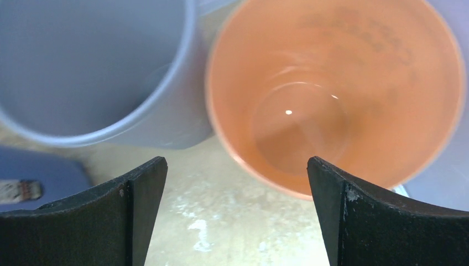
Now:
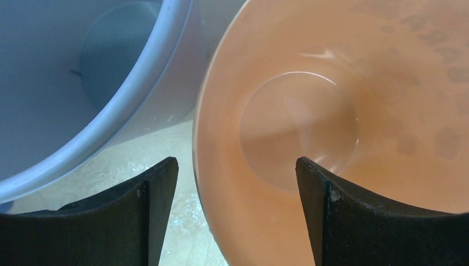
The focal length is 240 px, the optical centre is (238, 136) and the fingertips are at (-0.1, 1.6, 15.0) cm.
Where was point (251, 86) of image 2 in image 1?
[256, 100]
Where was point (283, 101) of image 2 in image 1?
[283, 106]
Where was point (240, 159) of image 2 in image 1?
[257, 154]
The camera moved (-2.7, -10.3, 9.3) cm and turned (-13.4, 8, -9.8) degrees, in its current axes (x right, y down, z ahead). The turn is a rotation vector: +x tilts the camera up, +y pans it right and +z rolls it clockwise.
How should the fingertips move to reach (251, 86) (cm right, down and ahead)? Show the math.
Same point in image 1: (256, 100)
Lens distortion: small
Corrected for the turn = (256, 100) rotated by (13.4, -8, 9.8) degrees = (234, 41)
Disparity in y = 41 − 86 = -45 px
Pixels from centre = 41 − 136 = -95 px
Depth = (focal length × move down − pixels from centre × move ahead) / disparity = (240 × (-10.3) − (-95) × 9.3) / (-45) = (-2472 − (-883.5)) / (-45) = -1588.5 / (-45) = 35.3 cm
Right of the camera = (x − centre x) × depth / focal length = (251 − 238) × 35.3 / 240 = 1.9 cm
Down from the camera = (y − centre y) × depth / focal length = (86 − 136) × 35.3 / 240 = -7.4 cm
Offset = (right, down, depth) − fingertips = (1.9, -7.4, 35.3) − (-0.1, 1.6, 15.0) = (2.0, -9.0, 20.3) cm
Between the fingers? no
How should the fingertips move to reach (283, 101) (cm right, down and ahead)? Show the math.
Same point in image 1: (283, 106)
Lens distortion: small
Corrected for the turn = (283, 106) rotated by (13.4, -8, 9.8) degrees = (260, 53)
Disparity in y = 53 − 101 = -48 px
Pixels from centre = 53 − 136 = -83 px
Depth = (focal length × move down − pixels from centre × move ahead) / disparity = (240 × (-10.3) − (-83) × 9.3) / (-48) = (-2472 − (-771.9)) / (-48) = -1700.1 / (-48) = 35.4 cm
Right of the camera = (x − centre x) × depth / focal length = (283 − 238) × 35.4 / 240 = 6.6 cm
Down from the camera = (y − centre y) × depth / focal length = (101 − 136) × 35.4 / 240 = -5.2 cm
Offset = (right, down, depth) − fingertips = (6.6, -5.2, 35.4) − (-0.1, 1.6, 15.0) = (6.7, -6.8, 20.4) cm
Between the fingers? no
